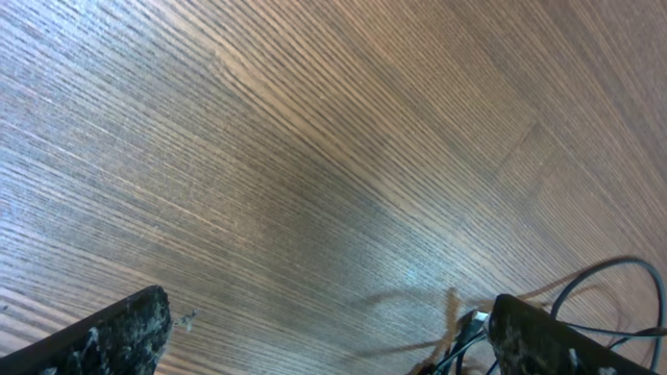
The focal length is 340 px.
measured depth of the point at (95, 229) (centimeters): 14.2
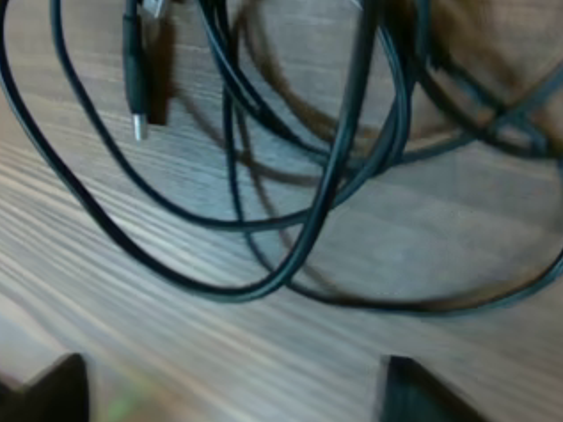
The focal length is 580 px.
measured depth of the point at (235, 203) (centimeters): 22.2
